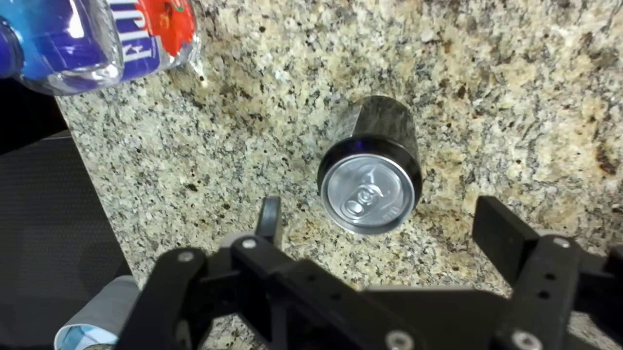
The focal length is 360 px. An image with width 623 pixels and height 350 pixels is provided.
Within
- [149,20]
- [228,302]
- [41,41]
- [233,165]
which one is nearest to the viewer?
[228,302]

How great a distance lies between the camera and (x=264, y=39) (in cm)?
30.2

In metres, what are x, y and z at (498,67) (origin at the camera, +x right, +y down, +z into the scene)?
(0.142, -0.083, 0.275)

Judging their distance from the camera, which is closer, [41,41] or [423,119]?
[41,41]

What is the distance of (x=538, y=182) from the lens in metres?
0.306

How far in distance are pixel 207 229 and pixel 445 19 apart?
317 mm

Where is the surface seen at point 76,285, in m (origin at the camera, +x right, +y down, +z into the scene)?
(-1.275, 0.589, 1.921)

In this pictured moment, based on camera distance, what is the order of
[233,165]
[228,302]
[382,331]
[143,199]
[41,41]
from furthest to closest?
[143,199], [233,165], [41,41], [228,302], [382,331]

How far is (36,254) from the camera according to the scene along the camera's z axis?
73.63 inches

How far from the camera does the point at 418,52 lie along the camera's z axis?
0.923 feet

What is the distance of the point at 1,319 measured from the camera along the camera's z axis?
7.191 feet

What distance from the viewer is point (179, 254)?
4.13 inches

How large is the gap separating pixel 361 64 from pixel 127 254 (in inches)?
14.68

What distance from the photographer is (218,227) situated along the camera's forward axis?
0.404 meters

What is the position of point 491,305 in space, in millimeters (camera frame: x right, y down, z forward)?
(46, 33, 92)

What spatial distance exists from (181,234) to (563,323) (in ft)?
1.327

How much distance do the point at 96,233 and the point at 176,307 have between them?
1.938m

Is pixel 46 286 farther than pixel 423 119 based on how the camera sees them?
Yes

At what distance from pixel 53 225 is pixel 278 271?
6.882 feet

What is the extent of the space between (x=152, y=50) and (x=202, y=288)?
0.659ft

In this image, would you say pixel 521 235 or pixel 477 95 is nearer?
pixel 521 235

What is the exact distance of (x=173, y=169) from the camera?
0.381 m

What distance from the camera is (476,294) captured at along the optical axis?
0.096 m
